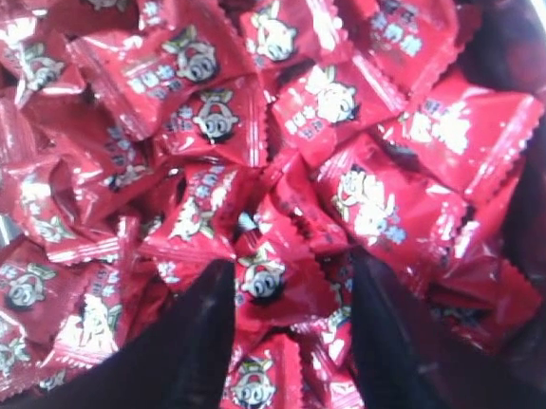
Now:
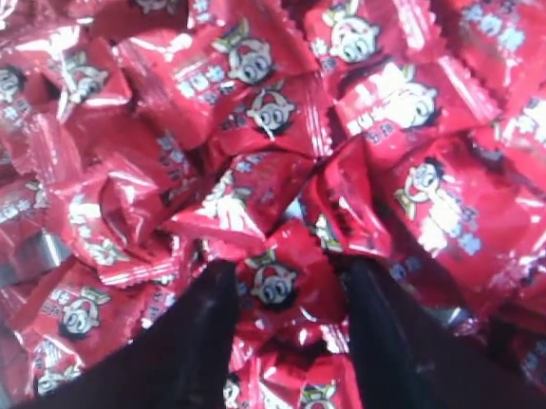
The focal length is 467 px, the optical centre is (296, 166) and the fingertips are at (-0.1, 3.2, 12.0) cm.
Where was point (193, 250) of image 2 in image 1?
[137, 231]
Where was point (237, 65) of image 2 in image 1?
[185, 65]
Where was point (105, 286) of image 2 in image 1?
[52, 263]
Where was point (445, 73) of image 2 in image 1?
[361, 72]
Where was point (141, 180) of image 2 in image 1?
[89, 163]
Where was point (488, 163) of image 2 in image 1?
[399, 160]
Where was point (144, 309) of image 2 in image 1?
[88, 285]
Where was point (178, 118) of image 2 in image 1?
[128, 111]
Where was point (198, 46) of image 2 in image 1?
[149, 46]
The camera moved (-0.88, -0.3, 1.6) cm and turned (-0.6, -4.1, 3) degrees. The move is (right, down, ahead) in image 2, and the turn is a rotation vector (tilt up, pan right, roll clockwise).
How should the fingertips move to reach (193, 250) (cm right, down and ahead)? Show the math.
In image 1: (137, 231)
Lens distortion: small
With the camera's turn undone = (137, 231) rotated by (0.6, 4.1, -3) degrees = (177, 232)
Shift in y = 232 - 250 = -18 px
Pixels from centre = 232 - 166 = 66 px
Depth = (focal length * move down - pixels from centre * move ahead) / shift = (467 * (-0.3) - 66 * 1.6) / (-18) = (-140.1 - 105.6) / (-18) = -245.7 / (-18) = 13.6 cm
Right of the camera = (x - centre x) * depth / focal length = (193 - 296) * 13.6 / 467 = -3.0 cm
Down from the camera = (y - centre y) * depth / focal length = (250 - 166) * 13.6 / 467 = 2.4 cm
Offset = (right, down, depth) - fingertips = (-3.0, 2.4, 13.6) - (-0.1, 3.2, 12.0) = (-2.9, -0.8, 1.6) cm
If I closed now, would that point be between the fingertips? no
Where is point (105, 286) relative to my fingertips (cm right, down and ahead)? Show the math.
In image 1: (52, 263)
Lens distortion: small
With the camera's turn undone = (52, 263) rotated by (0.6, 4.1, -3) degrees = (99, 266)
Shift in y = 266 - 286 = -20 px
Pixels from centre = 266 - 166 = 100 px
Depth = (focal length * move down - pixels from centre * move ahead) / shift = (467 * (-0.3) - 100 * 1.6) / (-20) = (-140.1 - 160) / (-20) = -300.1 / (-20) = 15.0 cm
Right of the camera = (x - centre x) * depth / focal length = (105 - 296) * 15.0 / 467 = -6.1 cm
Down from the camera = (y - centre y) * depth / focal length = (286 - 166) * 15.0 / 467 = 3.9 cm
Offset = (right, down, depth) - fingertips = (-6.1, 3.9, 15.0) - (-0.1, 3.2, 12.0) = (-6.0, 0.7, 3.0) cm
If I closed now, would that point be between the fingertips? no
